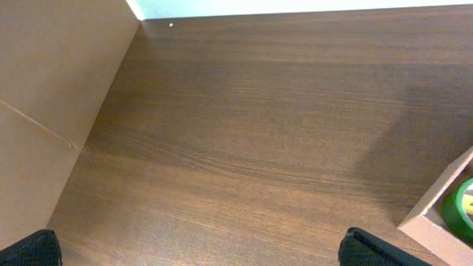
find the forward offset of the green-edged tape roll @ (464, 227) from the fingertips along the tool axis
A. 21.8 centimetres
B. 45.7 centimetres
A
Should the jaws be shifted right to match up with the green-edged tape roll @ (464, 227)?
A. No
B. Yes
B
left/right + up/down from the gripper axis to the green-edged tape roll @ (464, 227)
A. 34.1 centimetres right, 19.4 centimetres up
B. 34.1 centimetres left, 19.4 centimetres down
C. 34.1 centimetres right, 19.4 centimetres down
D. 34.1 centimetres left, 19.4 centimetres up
C
